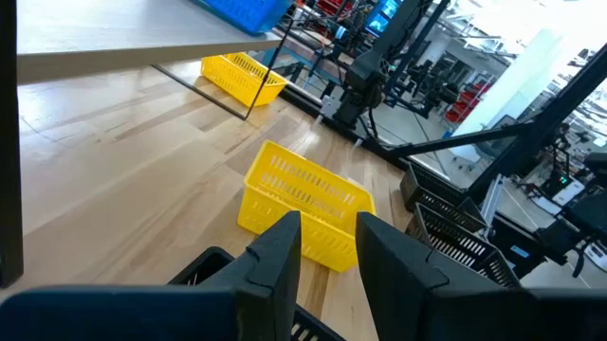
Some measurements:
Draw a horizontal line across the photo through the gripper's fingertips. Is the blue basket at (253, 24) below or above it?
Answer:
above
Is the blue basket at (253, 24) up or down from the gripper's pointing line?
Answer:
up
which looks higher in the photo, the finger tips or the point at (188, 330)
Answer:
the finger tips
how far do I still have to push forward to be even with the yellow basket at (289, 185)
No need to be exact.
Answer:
27 cm
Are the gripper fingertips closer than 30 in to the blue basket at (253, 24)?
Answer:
yes
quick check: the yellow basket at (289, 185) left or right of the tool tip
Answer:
left
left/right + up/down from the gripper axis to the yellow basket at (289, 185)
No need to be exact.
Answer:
left: 3 cm, down: 10 cm
